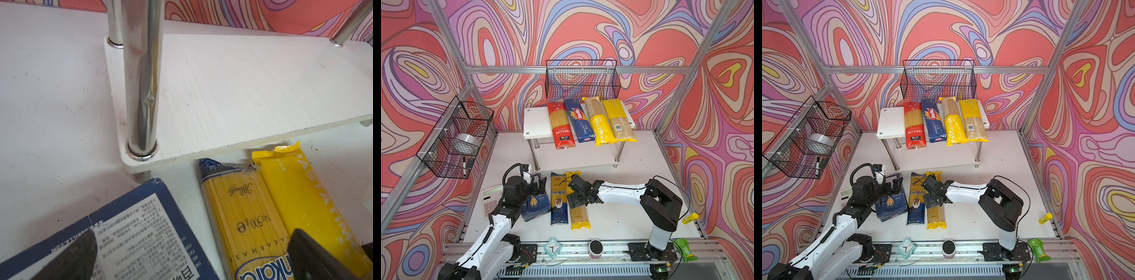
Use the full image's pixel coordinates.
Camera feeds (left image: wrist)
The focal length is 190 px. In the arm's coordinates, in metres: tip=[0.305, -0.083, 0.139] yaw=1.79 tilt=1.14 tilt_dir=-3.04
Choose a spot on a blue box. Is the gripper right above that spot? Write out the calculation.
Blue box: pixel (141, 250)
Spot straight below the gripper: (172, 258)
Offset right in the picture ≈ -0.022 m
Offset up in the picture ≈ 0.005 m
Picture right, in the arm's axes = (cos(yaw), sin(yaw)) = (cos(1.79), sin(1.79)) = (-0.217, 0.976)
Picture up, in the arm's axes = (-sin(yaw), cos(yaw)) = (-0.976, -0.217)
Move = offset right × picture right + offset up × picture up = -0.022 × (-0.217, 0.976) + 0.005 × (-0.976, -0.217) = (0.000, -0.023) m
Target = tip + move = (0.305, -0.083) + (0.000, -0.023) = (0.305, -0.106) m
Length of the move = √(0.000² + (-0.023)²) = 0.023 m
Lined up (within 0.02 m)? 0.023 ≥ 0.02, so no
